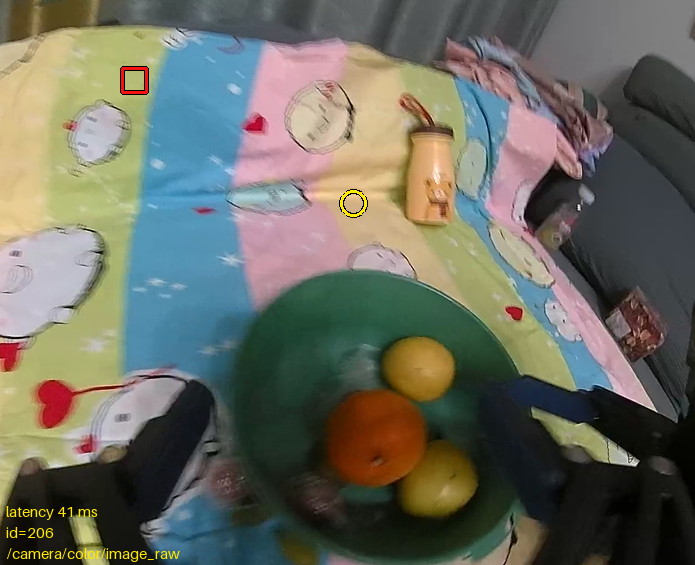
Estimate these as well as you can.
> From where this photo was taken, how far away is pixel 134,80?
about 0.272 m
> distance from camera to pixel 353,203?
about 0.458 m
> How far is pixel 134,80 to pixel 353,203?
about 0.330 m
